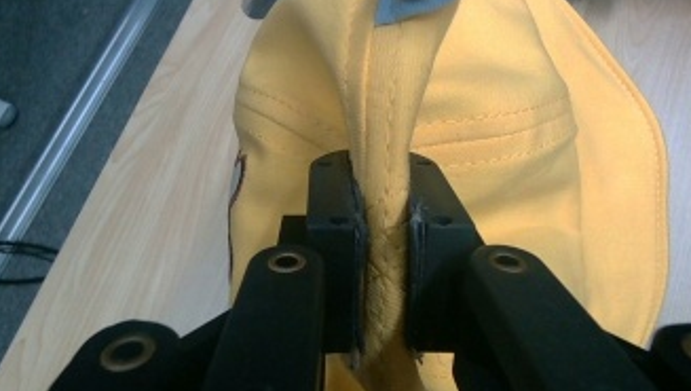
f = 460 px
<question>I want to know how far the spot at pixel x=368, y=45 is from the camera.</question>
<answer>9 cm</answer>
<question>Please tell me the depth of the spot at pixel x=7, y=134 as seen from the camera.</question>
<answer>125 cm</answer>
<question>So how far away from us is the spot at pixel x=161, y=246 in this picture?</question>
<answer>46 cm</answer>
